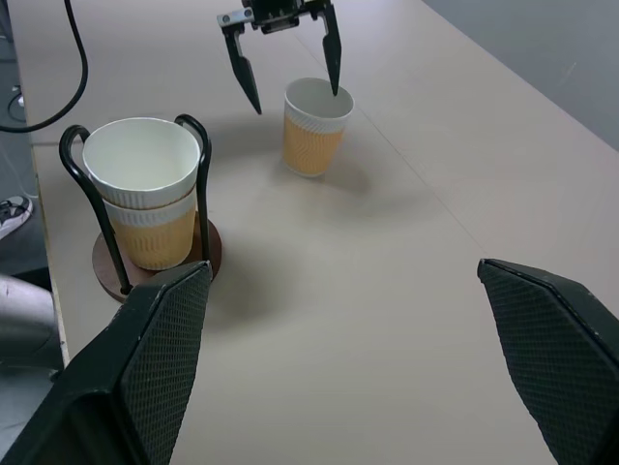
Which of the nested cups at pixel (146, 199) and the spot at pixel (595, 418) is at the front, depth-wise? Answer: The nearer to the camera, of the nested cups at pixel (146, 199) and the spot at pixel (595, 418), is the spot at pixel (595, 418).
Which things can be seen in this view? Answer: Paper cups, a cup holder, gripper fingers, a table, a black cable
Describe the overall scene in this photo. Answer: A pale tabletop is seen from above, with dark gripper fingers at the lower edges of the view. On the left, paper cups are stacked in a stand with black looped arms and a round brown base. Farther back, another gripper with two dark, pointed fingers is poised at a single cup.
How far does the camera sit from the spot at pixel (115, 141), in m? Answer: Seen from the camera, the spot at pixel (115, 141) lies at a depth of 0.257 metres.
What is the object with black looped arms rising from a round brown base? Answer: It is a cup holder.
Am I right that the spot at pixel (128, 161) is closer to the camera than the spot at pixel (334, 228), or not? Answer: yes
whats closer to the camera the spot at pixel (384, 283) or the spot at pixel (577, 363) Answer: From the camera's viewpoint, the closer of the spot at pixel (384, 283) and the spot at pixel (577, 363) is the spot at pixel (577, 363).
